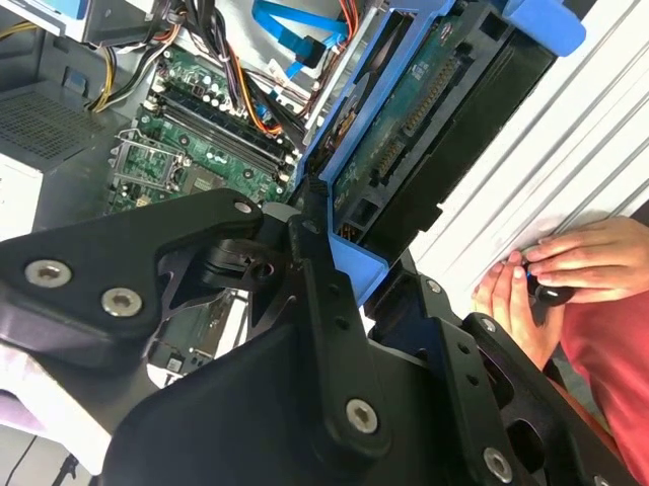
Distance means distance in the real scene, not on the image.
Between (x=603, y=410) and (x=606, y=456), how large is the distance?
76.7 centimetres

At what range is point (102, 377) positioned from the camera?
0.067m

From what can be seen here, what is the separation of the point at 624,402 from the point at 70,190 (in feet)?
2.625

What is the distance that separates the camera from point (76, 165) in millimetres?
348

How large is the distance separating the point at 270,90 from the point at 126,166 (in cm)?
19.3

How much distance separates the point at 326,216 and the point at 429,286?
4.0 centimetres

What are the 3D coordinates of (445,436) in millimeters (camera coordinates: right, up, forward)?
(23, -38, 76)

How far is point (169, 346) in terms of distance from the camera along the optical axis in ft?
1.328

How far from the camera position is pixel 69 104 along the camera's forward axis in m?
0.392

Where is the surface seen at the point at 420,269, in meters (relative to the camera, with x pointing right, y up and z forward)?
(0.127, -0.039, 0.524)

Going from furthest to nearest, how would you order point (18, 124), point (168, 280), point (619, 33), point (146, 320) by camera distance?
point (619, 33) > point (18, 124) > point (168, 280) > point (146, 320)

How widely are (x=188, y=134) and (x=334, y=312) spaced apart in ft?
1.279

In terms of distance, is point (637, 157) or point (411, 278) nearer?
point (411, 278)

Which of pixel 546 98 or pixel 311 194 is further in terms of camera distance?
pixel 546 98

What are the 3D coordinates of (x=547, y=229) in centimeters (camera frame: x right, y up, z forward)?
(27.3, 1.3, 48.6)

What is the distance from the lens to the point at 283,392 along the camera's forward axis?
73 mm

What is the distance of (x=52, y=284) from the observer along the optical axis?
0.065 meters

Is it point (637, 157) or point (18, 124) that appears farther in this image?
point (637, 157)

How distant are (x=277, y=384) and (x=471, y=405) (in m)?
0.039

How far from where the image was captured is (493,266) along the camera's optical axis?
0.511m

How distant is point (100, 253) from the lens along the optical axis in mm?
75

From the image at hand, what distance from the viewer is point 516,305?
0.484 m

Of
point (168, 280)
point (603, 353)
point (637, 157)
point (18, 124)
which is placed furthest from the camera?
point (603, 353)
